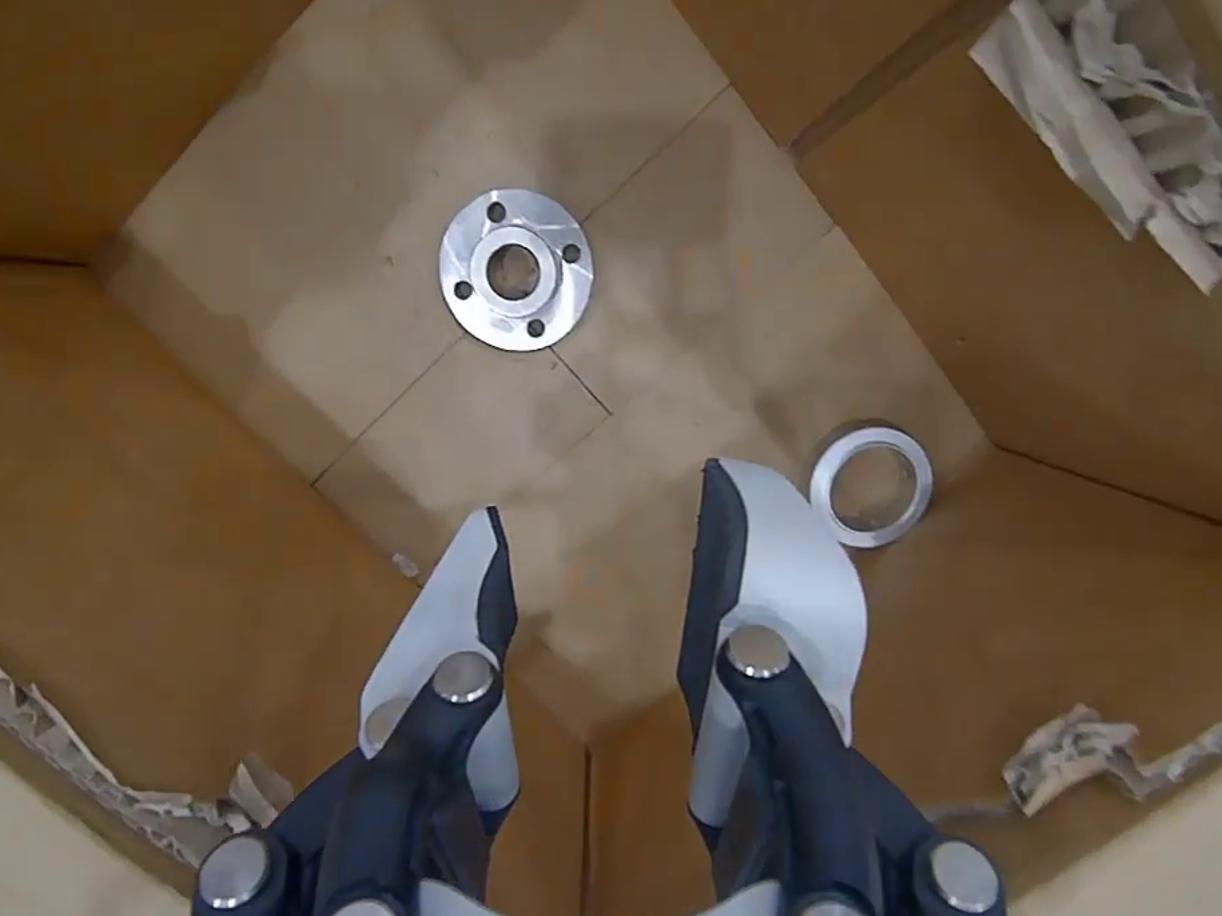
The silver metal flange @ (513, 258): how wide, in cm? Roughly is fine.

around 6 centimeters

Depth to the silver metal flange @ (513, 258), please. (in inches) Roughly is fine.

around 10 inches

